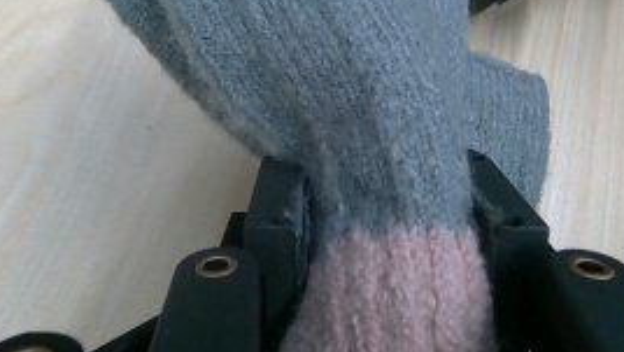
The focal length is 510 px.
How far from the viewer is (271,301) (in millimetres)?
83

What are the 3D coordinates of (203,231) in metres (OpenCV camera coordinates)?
(-0.036, 0.018, 0.169)

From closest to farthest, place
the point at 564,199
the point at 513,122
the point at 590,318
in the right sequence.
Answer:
the point at 590,318 < the point at 513,122 < the point at 564,199

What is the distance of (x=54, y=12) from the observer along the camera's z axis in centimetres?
18.6

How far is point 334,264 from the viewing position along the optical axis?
84mm

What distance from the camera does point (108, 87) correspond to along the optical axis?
180 mm

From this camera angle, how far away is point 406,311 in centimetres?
7.7

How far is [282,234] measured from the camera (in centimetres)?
8.1

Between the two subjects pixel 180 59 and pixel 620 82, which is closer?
pixel 180 59

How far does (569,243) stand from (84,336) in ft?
0.57

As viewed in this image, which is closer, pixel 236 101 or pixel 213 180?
pixel 236 101

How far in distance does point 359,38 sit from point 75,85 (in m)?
0.13

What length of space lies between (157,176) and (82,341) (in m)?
0.06

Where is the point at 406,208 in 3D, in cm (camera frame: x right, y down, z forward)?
(1.6, 0.5, 8.4)

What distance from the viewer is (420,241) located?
8.2cm

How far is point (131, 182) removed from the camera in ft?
0.56

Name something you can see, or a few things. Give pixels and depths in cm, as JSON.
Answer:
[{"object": "glove", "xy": [324, 50], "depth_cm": 8.8}]

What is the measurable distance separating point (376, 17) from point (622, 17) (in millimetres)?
214
